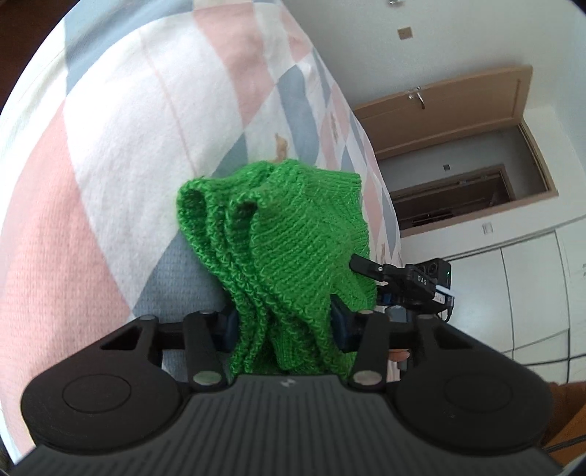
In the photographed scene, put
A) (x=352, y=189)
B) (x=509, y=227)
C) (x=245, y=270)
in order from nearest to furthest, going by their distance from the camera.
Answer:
(x=245, y=270) < (x=352, y=189) < (x=509, y=227)

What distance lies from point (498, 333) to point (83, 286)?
7.944ft

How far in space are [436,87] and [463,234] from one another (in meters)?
1.178

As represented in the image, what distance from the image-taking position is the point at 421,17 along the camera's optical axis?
1.071 m

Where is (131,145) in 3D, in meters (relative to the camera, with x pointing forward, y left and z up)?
(0.109, 0.074, 0.041)

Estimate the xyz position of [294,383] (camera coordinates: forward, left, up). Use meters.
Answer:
(0.058, -0.001, -0.036)

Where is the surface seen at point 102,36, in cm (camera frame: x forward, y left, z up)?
(11.7, 12.9, 13.7)

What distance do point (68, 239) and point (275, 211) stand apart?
92mm

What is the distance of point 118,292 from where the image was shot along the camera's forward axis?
9.3cm

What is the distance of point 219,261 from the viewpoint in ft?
0.384

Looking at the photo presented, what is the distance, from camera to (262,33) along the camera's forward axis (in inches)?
10.39

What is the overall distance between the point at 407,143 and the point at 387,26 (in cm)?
119.9

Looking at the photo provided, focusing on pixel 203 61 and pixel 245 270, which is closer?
pixel 245 270

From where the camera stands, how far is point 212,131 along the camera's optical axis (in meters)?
0.151

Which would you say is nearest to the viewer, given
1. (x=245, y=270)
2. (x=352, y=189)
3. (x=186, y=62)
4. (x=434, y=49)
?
(x=245, y=270)

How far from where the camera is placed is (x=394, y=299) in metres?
0.322

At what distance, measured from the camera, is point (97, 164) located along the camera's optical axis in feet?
0.314

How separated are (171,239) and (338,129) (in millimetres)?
543

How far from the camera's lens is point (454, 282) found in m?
1.873

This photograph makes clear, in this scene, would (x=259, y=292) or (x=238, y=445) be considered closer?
(x=238, y=445)

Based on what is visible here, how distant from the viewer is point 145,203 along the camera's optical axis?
11.0 centimetres

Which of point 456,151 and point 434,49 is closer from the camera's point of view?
point 434,49

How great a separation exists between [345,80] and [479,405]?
1.953m
